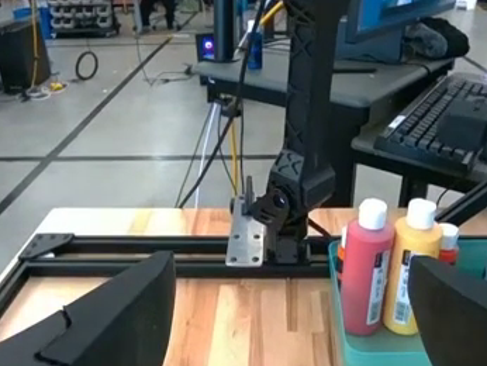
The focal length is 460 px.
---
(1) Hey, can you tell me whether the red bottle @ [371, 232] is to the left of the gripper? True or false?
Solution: false
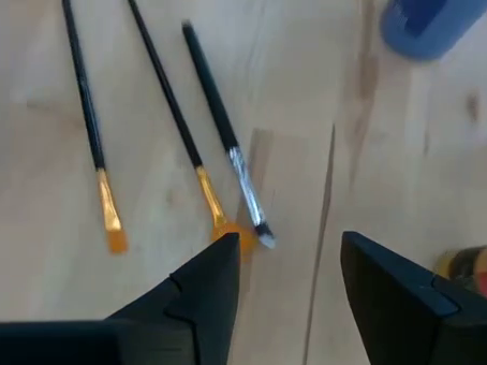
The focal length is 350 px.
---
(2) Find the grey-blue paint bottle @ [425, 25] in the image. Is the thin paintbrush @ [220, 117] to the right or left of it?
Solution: left
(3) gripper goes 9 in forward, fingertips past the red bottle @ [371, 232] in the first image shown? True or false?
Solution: false
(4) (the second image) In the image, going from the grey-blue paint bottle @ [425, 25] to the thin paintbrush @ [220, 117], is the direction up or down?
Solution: down
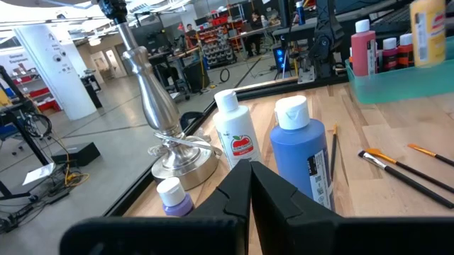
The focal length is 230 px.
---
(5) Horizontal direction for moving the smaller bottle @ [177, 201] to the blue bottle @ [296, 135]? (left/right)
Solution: right
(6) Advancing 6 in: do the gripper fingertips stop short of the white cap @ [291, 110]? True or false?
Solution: false
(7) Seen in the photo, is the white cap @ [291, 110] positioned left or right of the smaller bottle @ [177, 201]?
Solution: right
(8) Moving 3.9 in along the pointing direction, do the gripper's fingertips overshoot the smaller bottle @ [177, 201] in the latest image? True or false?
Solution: false
